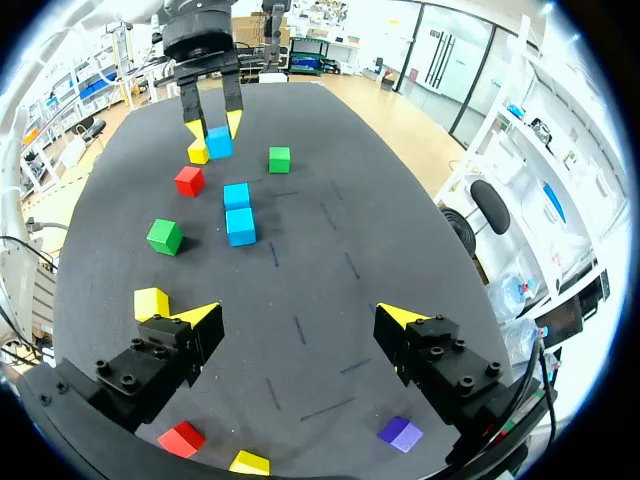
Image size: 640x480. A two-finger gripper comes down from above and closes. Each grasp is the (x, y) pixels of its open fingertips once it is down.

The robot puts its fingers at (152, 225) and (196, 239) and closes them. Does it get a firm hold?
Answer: Yes

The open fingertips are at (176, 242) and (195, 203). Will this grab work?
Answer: No

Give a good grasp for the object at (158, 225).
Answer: [[157, 265], [178, 220]]

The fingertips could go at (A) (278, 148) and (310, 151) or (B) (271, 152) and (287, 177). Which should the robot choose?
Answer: B

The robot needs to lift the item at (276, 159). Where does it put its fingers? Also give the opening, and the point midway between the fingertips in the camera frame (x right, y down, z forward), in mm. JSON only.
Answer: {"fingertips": [[262, 163], [295, 164]], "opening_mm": 51, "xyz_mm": [-43, -108, 315]}

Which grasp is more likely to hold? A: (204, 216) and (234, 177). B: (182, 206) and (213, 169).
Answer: B

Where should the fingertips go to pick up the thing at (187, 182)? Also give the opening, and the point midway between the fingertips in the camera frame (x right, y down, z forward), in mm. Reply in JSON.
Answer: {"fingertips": [[167, 201], [216, 170]], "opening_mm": 88, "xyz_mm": [-167, -70, 270]}

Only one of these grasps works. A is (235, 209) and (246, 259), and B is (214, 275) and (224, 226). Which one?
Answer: A

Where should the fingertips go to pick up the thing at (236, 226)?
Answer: [[221, 234], [263, 228]]

